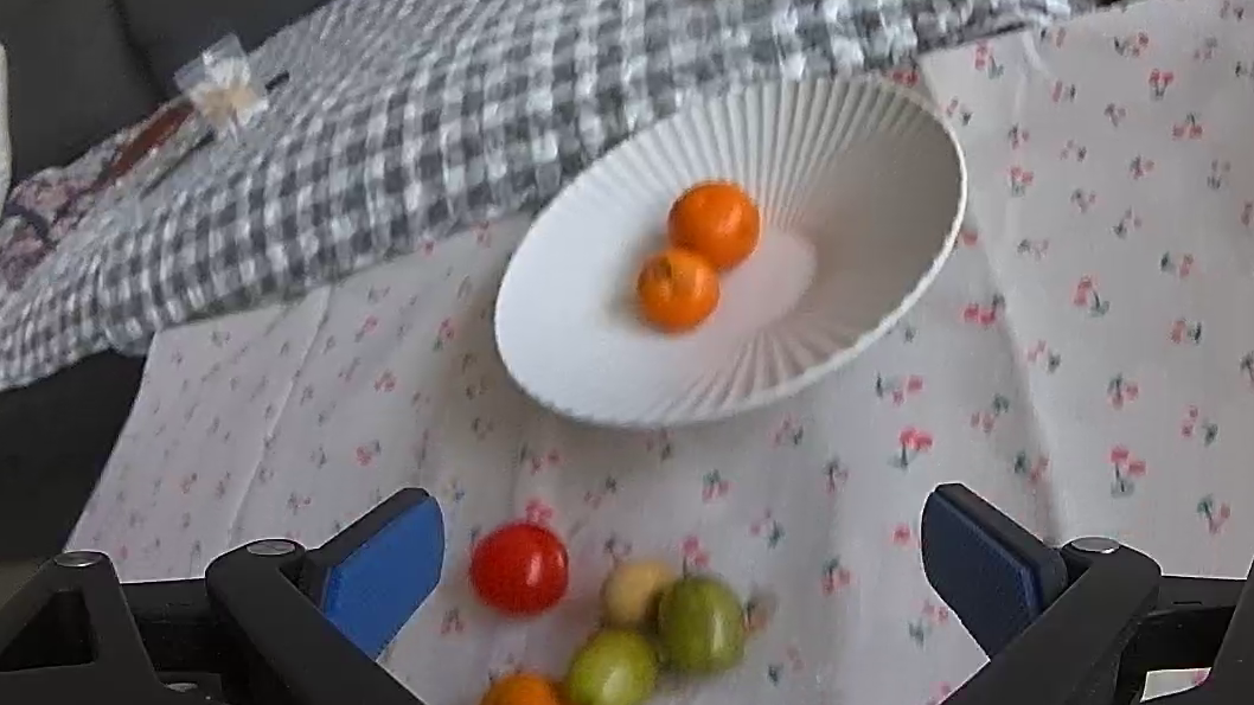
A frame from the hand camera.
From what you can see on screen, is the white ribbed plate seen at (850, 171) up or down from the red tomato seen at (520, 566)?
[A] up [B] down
A
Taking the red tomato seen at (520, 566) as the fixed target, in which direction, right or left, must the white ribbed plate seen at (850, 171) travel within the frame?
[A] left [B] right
A
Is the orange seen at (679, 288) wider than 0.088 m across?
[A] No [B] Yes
A
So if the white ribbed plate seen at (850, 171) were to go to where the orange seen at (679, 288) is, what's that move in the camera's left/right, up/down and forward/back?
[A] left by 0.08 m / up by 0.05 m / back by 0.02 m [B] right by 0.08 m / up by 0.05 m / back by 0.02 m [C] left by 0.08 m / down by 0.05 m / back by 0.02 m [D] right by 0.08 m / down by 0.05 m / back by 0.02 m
C
